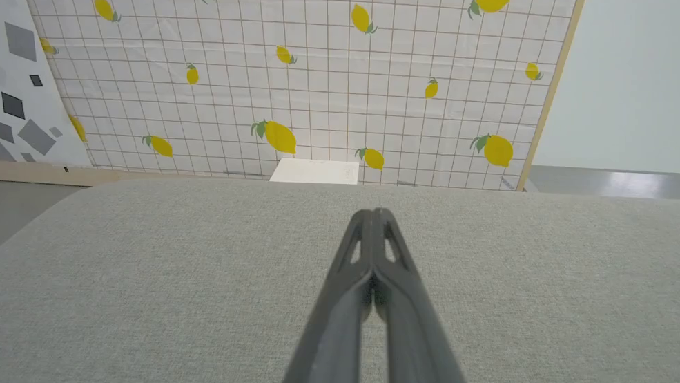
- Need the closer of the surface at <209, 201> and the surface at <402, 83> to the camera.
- The surface at <209, 201>.
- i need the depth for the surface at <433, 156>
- 937 millimeters.
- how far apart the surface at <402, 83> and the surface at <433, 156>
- 221 millimeters.
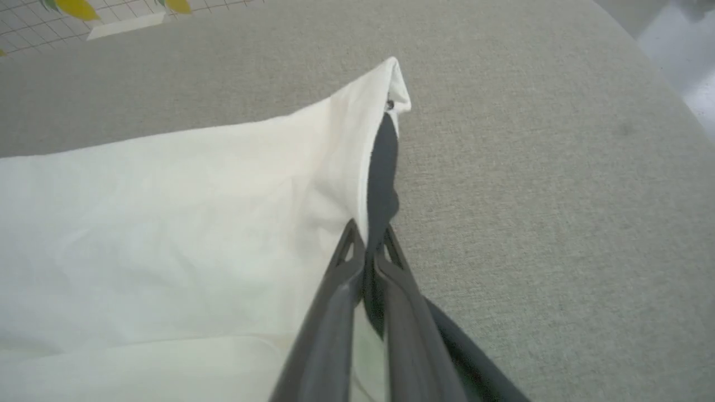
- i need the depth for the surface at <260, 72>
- 227 millimeters.
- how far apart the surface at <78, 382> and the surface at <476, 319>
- 213 millimeters.
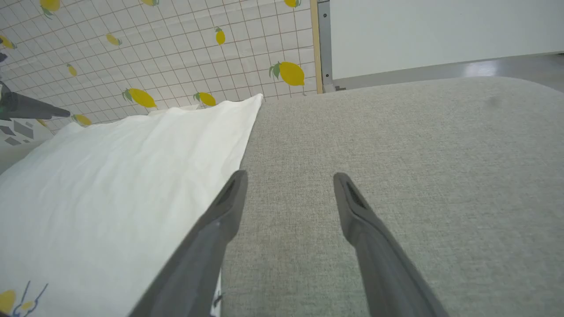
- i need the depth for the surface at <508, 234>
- 115 millimeters.
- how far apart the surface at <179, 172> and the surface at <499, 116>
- 304 millimeters.
